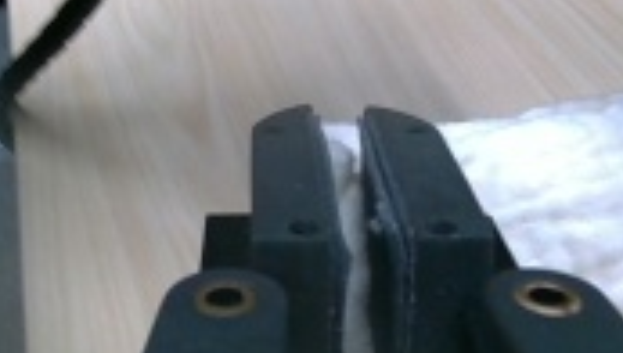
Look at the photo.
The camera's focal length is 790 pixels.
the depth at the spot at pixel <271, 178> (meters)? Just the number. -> 0.089
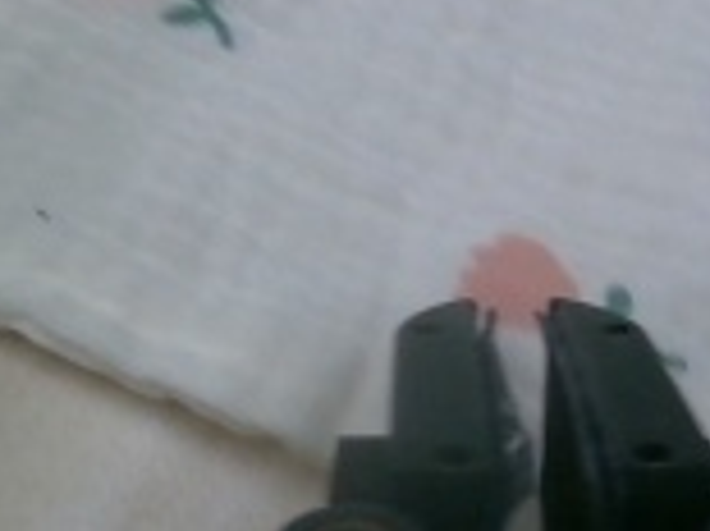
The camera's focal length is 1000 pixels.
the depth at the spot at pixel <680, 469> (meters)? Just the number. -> 0.072
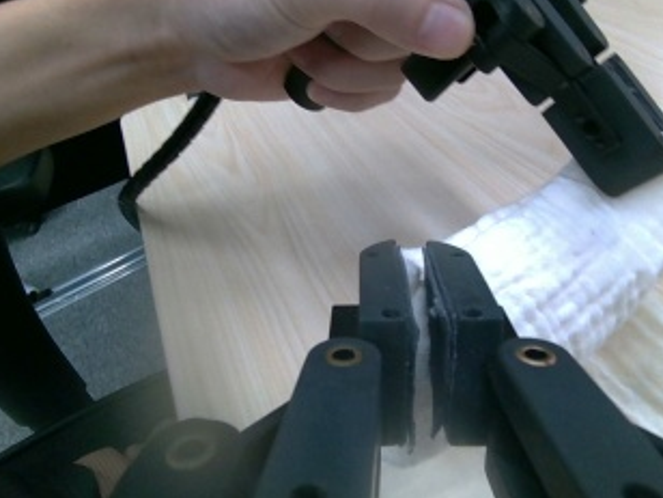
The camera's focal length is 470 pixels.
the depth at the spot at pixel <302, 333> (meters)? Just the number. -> 0.228
